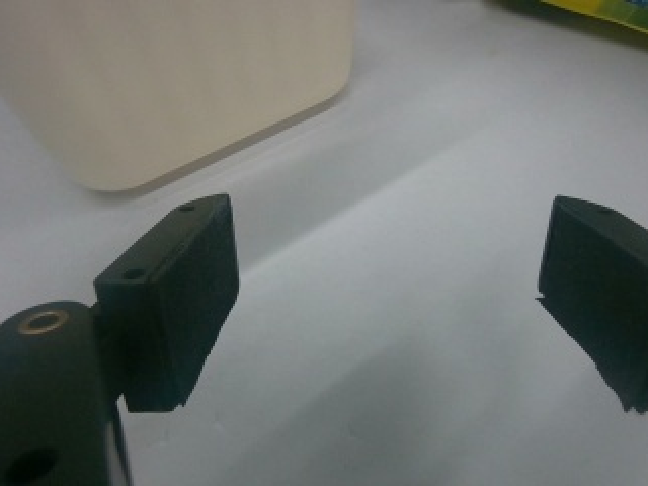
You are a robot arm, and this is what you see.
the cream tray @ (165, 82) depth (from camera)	0.154 metres
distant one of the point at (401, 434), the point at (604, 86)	the point at (604, 86)
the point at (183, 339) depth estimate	0.082 metres
